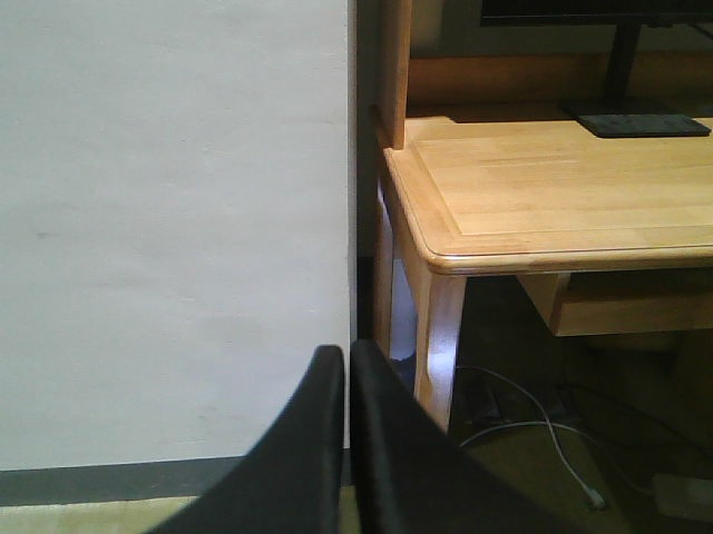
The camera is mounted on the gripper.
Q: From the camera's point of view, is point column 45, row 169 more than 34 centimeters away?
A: yes
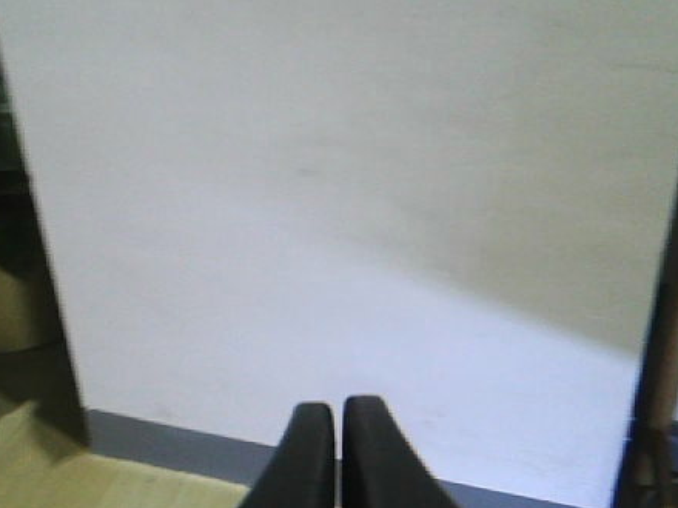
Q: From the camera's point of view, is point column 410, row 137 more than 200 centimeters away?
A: no
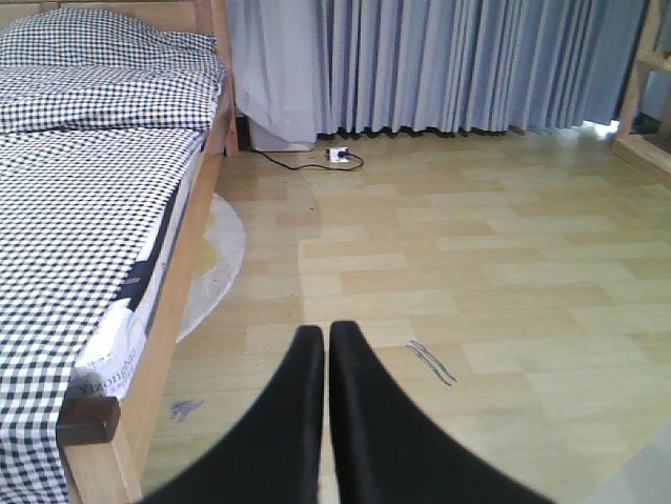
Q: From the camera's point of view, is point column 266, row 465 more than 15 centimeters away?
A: no
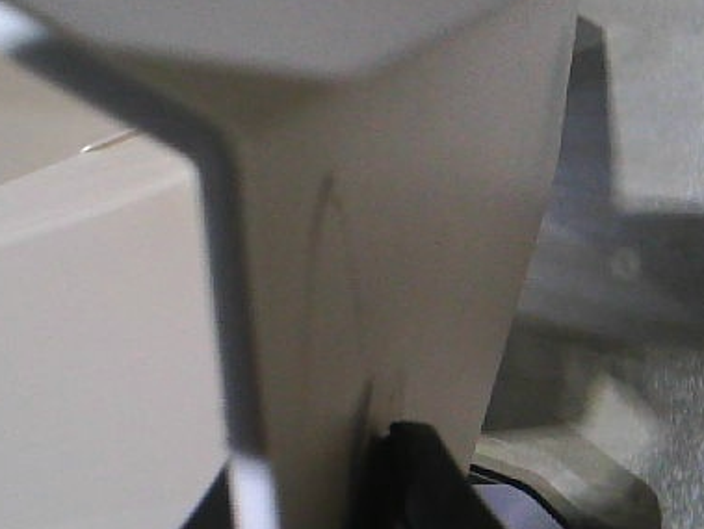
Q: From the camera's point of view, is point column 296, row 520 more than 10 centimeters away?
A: no
